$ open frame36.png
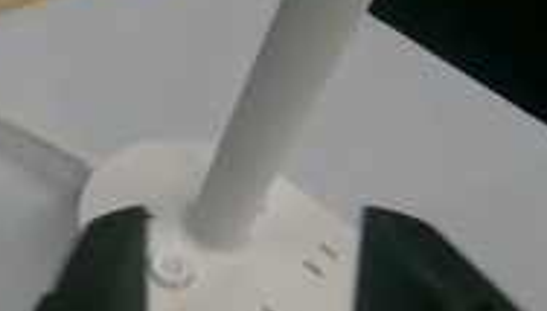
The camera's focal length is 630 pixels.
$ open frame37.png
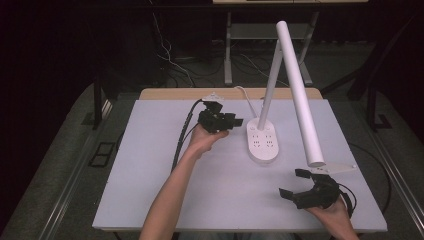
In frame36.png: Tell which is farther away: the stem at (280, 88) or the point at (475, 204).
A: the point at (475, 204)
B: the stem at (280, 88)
A
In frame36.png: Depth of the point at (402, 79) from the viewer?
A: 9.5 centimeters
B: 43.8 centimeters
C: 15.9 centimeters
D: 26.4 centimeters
B
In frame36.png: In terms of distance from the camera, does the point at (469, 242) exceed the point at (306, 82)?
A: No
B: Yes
B
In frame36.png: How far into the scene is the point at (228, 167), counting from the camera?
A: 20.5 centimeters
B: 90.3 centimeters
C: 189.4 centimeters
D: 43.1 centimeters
A
